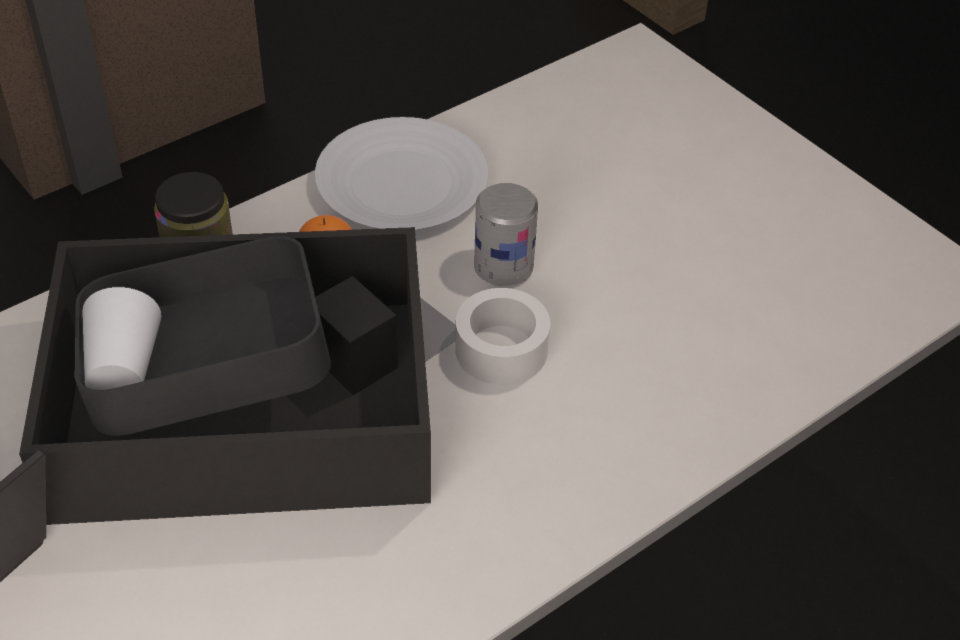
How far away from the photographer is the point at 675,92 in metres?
1.929

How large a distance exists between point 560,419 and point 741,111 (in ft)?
2.061

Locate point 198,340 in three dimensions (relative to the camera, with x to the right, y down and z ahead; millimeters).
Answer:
(-304, 22, 1461)

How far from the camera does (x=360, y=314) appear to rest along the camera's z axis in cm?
148.6

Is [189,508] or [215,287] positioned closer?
[189,508]

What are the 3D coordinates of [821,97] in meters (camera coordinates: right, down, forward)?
(0.831, -0.542, 3.287)

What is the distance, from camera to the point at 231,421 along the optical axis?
4.899 ft

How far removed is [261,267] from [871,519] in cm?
138.3

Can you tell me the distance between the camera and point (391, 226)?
5.552 feet

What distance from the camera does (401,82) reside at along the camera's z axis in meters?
3.287

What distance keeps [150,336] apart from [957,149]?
2324mm

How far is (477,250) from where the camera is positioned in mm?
1632

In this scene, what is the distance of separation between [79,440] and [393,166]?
1.861 feet

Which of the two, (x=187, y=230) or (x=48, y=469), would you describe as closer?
(x=48, y=469)

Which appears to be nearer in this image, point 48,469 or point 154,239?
point 48,469

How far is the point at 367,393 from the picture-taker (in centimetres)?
152.6

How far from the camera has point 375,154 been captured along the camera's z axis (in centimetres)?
181.1

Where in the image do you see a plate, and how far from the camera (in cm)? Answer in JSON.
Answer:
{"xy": [401, 173], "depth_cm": 178.7}
